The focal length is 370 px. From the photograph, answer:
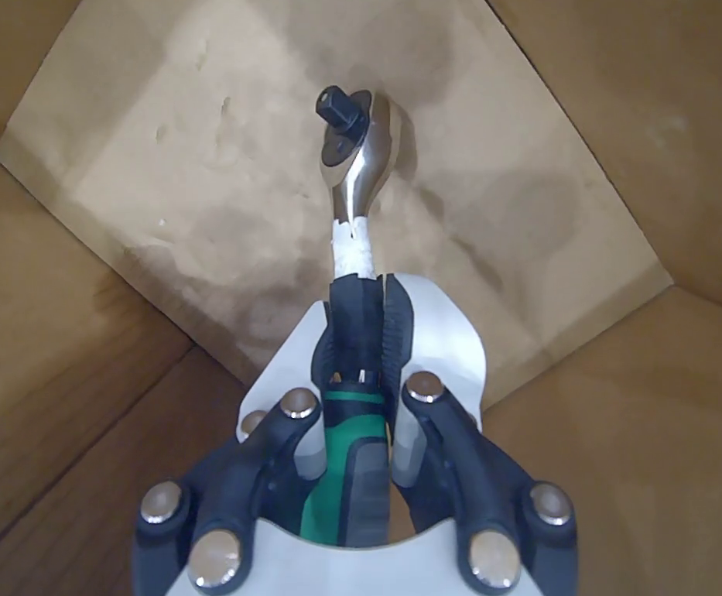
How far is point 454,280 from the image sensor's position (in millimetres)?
191

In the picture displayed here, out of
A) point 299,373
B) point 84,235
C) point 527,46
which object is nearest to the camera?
point 299,373

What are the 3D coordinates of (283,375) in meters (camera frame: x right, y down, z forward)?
(-0.020, 0.020, 0.097)

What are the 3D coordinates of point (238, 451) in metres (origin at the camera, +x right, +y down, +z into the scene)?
(-0.025, 0.031, 0.077)

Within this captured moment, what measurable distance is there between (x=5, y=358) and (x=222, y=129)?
0.129 m

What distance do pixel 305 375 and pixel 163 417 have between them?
12.9cm

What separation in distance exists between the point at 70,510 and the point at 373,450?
0.384 feet

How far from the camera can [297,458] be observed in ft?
0.273

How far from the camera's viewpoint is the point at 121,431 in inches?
6.59

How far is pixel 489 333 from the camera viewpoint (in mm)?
201

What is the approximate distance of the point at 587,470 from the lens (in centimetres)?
15.6

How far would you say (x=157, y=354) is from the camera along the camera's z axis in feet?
0.672

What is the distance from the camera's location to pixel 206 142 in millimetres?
177

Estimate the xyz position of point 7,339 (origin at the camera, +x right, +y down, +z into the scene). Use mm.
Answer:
(-143, 17, 149)

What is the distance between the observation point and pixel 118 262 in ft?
0.673

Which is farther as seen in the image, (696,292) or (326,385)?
(696,292)

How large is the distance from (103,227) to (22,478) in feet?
0.402

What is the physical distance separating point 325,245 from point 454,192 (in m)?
0.069

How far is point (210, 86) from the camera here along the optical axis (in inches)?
6.54

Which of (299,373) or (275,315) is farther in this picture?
(275,315)

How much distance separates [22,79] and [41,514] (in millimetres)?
188

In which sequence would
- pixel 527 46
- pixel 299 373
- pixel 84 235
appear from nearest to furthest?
pixel 299 373
pixel 527 46
pixel 84 235

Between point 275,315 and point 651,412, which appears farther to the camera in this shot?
point 275,315
